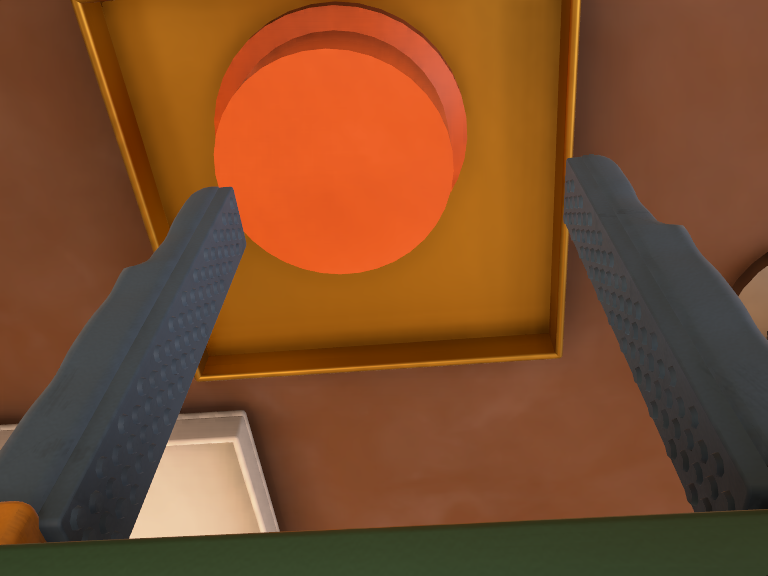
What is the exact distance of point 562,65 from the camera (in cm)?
19.8

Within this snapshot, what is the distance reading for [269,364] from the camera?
25.9cm

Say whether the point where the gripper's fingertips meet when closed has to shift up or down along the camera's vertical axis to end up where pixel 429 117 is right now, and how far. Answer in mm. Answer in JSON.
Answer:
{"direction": "up", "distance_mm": 25}

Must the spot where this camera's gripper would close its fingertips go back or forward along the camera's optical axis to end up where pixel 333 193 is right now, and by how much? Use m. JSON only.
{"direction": "forward", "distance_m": 0.026}

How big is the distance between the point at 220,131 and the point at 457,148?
0.073m

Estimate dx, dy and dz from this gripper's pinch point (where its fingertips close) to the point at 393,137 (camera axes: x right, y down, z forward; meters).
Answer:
(-0.001, -0.020, 0.017)

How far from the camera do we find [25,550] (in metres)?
0.065

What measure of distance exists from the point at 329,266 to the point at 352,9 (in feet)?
0.246

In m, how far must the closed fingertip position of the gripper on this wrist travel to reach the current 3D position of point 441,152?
0.029

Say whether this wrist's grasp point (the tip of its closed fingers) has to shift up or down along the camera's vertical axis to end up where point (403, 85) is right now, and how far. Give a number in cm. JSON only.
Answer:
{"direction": "up", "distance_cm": 3.2}

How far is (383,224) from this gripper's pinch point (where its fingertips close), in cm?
3.2

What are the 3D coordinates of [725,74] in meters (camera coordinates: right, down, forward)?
(0.108, -0.068, 0.213)

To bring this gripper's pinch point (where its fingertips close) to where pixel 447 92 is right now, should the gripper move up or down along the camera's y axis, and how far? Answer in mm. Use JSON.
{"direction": "up", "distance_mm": 38}

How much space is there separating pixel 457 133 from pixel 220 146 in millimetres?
72

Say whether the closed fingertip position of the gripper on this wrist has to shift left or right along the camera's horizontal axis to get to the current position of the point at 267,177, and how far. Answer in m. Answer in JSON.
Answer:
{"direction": "left", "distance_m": 0.037}

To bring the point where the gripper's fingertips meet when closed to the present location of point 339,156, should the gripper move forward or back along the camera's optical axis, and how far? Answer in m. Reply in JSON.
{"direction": "forward", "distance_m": 0.020}

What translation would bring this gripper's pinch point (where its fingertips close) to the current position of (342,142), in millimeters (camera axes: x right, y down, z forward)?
(-15, -19, 18)

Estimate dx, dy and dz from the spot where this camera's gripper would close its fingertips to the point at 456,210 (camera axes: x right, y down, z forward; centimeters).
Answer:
(2.1, -0.6, 6.5)

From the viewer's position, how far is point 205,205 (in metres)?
0.155

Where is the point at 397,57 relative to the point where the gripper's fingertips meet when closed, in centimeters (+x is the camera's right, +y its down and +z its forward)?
(0.0, -4.2, 1.8)
